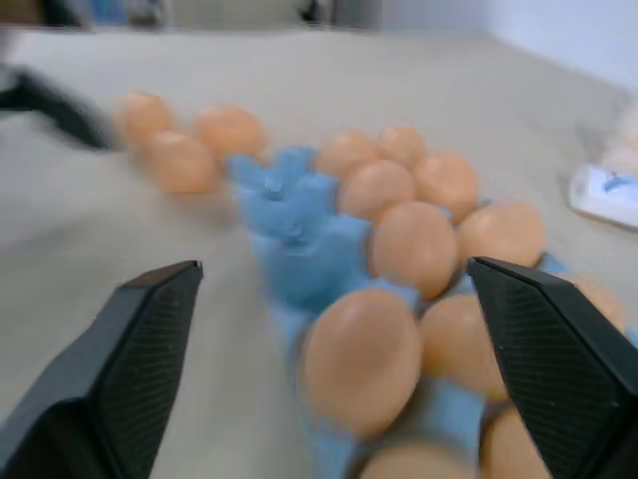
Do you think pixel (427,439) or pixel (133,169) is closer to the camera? pixel (427,439)
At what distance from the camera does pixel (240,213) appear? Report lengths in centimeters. 26.0
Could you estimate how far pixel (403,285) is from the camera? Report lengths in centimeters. 17.8
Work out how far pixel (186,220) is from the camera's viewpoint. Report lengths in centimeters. 25.1
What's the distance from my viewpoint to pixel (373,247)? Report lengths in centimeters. 19.1
